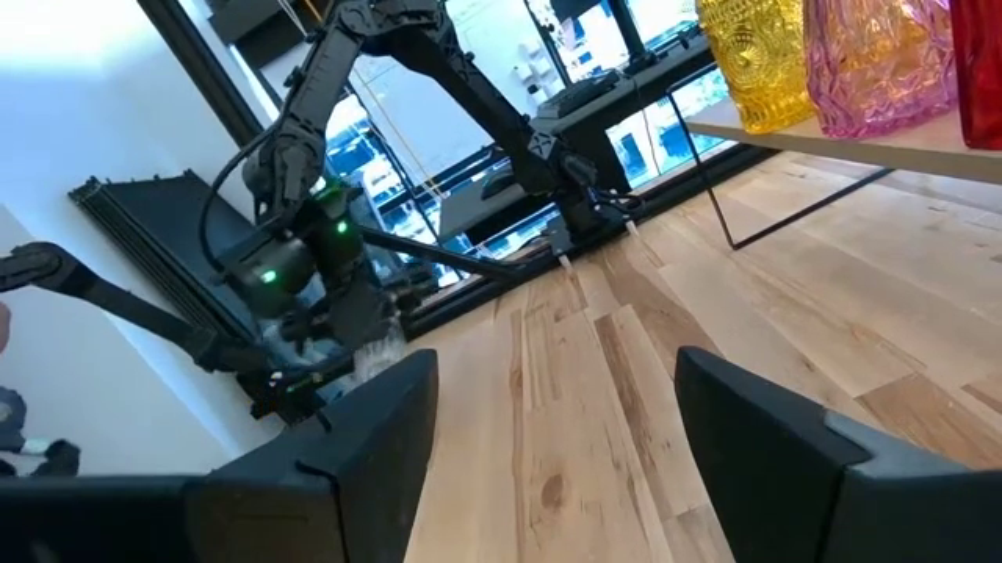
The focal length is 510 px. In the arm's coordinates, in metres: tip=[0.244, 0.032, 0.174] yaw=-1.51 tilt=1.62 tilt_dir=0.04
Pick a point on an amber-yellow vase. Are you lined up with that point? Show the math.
Amber-yellow vase: at (753, 28)
Going straight down, the gripper lands: below the picture
Gap right in the picture ≈ 0.172 m
Gap up in the picture ≈ 0.245 m
Picture right, in the arm's axes = (cos(yaw), sin(yaw)) = (cos(-1.51), sin(-1.51)) = (0.061, -0.998)
Picture up, in the arm's axes = (-sin(yaw), cos(yaw)) = (0.998, 0.061)
Move = gap right × picture right + gap up × picture up = 0.172 × (0.061, -0.998) + 0.245 × (0.998, 0.061) = (0.255, -0.157) m
New position = tip + move = (0.244, 0.032) + (0.255, -0.157) = (0.499, -0.125) m
Distance to move = √(0.255² + (-0.157)²) = 0.299 m
Lined up (within 0.02 m)? 0.299 ≥ 0.02, so no
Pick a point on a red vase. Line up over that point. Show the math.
Red vase: at (973, 38)
Going straight down, the gripper lands: below the picture
Gap right in the picture ≈ 0.161 m
Gap up in the picture ≈ 0.085 m
Picture right, in the arm's axes = (cos(yaw), sin(yaw)) = (cos(-1.51), sin(-1.51)) = (0.061, -0.998)
Picture up, in the arm's axes = (-sin(yaw), cos(yaw)) = (0.998, 0.061)
Move = gap right × picture right + gap up × picture up = 0.161 × (0.061, -0.998) + 0.085 × (0.998, 0.061) = (0.095, -0.155) m
New position = tip + move = (0.244, 0.032) + (0.095, -0.155) = (0.339, -0.123) m
Distance to move = √(0.095² + (-0.155)²) = 0.182 m
Lined up to begin with (within 0.02 m)? 0.182 ≥ 0.02, so no
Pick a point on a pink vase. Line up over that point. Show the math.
Pink vase: at (882, 75)
Going straight down, the gripper lands: below the picture
Gap right in the picture ≈ 0.170 m
Gap up in the picture ≈ 0.145 m
Picture right, in the arm's axes = (cos(yaw), sin(yaw)) = (cos(-1.51), sin(-1.51)) = (0.061, -0.998)
Picture up, in the arm's axes = (-sin(yaw), cos(yaw)) = (0.998, 0.061)
Move = gap right × picture right + gap up × picture up = 0.170 × (0.061, -0.998) + 0.145 × (0.998, 0.061) = (0.155, -0.161) m
New position = tip + move = (0.244, 0.032) + (0.155, -0.161) = (0.399, -0.129) m
Distance to move = √(0.155² + (-0.161)²) = 0.223 m
Lined up to begin with (within 0.02 m)? 0.223 ≥ 0.02, so no
